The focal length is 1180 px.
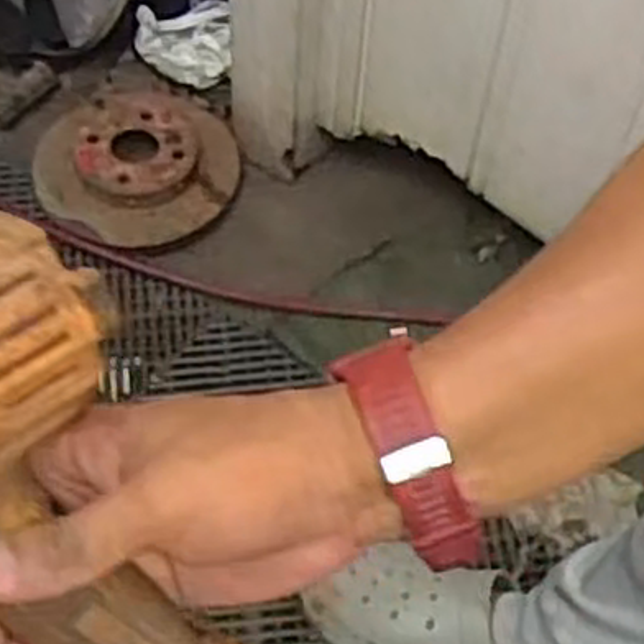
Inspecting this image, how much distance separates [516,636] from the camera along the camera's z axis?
968 millimetres

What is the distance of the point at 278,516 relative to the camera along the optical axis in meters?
0.38

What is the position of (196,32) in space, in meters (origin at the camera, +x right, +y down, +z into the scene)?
(-0.151, -0.347, 1.392)

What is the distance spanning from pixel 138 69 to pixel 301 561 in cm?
110.9

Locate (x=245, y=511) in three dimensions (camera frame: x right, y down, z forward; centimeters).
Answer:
(-2.4, 5.9, 37.0)

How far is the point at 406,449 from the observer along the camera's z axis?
0.38 meters

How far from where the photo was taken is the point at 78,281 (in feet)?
1.16

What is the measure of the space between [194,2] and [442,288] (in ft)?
1.49

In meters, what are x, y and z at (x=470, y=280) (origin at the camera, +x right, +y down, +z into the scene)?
(0.166, -0.048, 1.333)

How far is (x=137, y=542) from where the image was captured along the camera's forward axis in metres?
0.36

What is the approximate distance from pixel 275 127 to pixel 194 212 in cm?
13.2

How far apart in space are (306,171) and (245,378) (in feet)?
0.84

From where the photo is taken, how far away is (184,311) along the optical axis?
4.226 ft

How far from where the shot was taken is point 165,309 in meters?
1.29

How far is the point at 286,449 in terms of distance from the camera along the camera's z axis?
1.231 feet

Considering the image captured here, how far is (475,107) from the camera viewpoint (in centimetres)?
121.8

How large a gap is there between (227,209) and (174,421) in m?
0.97
